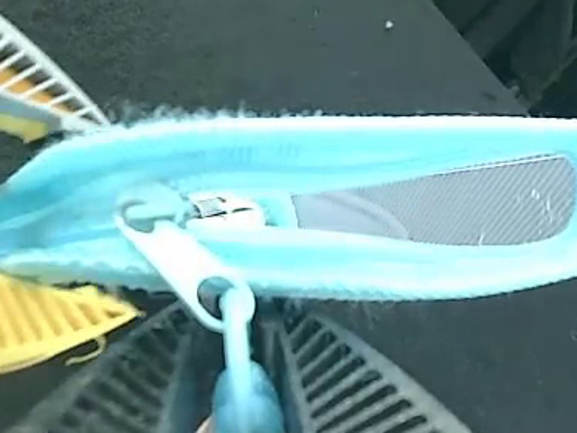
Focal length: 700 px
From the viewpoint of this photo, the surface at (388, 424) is 9.6 cm away.
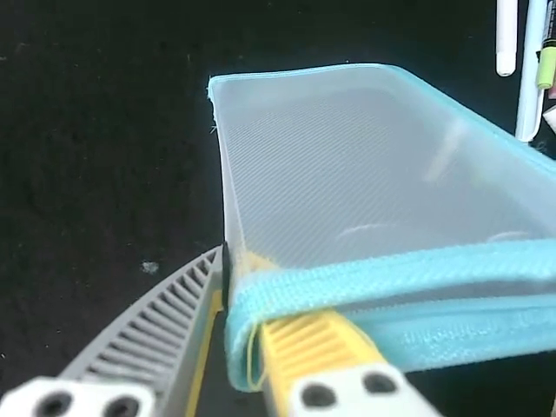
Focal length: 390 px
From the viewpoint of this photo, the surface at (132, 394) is 7.3 cm away.
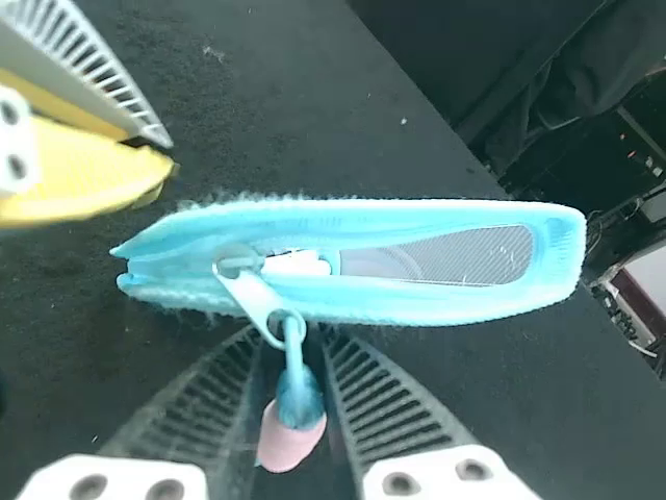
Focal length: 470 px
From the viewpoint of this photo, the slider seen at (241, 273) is 11.6 cm away.
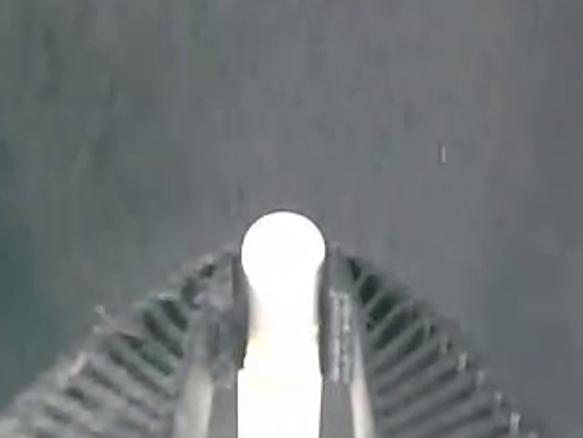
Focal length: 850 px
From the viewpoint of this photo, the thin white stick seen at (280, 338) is 13.4 cm away.
